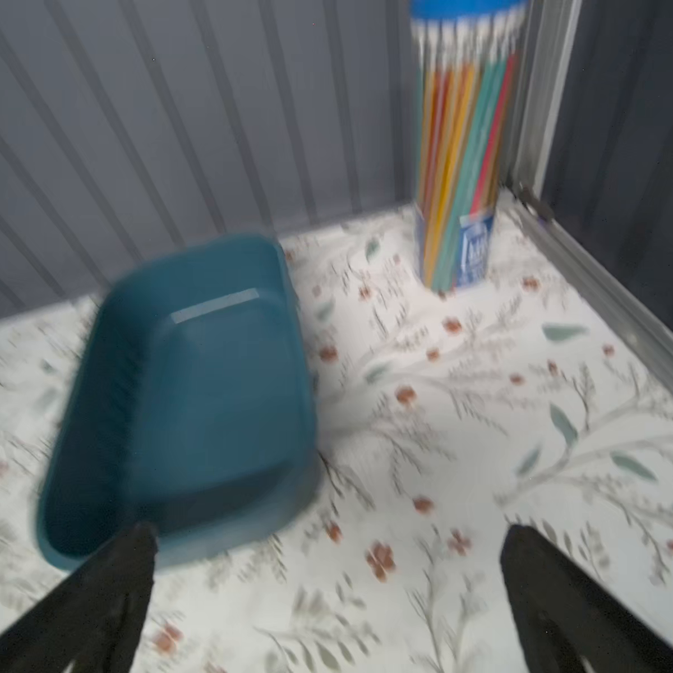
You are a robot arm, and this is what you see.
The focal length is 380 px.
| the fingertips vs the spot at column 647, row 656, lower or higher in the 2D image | higher |
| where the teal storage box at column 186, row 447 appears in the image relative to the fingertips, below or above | above |
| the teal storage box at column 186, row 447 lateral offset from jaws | 4.5 inches to the left |
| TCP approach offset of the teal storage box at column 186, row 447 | 6.3 inches |
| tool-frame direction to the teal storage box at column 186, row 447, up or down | down |
